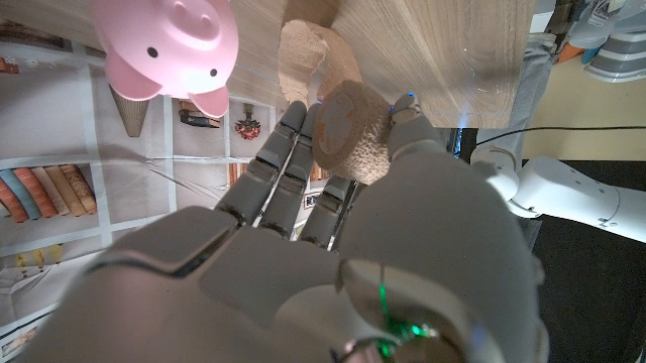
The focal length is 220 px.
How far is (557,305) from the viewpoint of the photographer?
1492 mm

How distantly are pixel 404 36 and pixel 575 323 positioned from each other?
83.89 inches

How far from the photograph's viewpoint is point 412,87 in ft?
1.559

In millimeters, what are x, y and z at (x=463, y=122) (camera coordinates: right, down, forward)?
(446, -200, 731)

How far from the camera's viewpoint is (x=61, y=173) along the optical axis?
482 millimetres

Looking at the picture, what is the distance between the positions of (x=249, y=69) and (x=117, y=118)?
34.8cm

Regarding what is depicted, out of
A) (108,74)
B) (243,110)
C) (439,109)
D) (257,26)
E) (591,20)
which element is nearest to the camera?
(108,74)

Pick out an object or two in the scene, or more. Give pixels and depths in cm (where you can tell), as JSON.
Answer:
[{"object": "pink pig", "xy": [166, 45], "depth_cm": 18.4}, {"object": "loose tan strip", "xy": [307, 45]}, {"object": "roll", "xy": [347, 131]}]

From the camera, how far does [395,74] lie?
0.417 meters

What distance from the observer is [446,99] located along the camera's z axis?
0.529 meters

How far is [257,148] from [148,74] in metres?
0.655

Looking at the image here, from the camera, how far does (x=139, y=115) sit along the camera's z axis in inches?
22.15

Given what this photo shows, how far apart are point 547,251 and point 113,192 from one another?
224.7 cm

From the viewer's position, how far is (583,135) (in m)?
1.434

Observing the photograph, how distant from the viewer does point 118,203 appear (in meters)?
0.549

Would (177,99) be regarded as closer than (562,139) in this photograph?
Yes

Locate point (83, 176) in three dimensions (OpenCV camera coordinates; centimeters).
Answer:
(-54.6, -2.5, 50.3)

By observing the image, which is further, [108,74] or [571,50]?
[571,50]
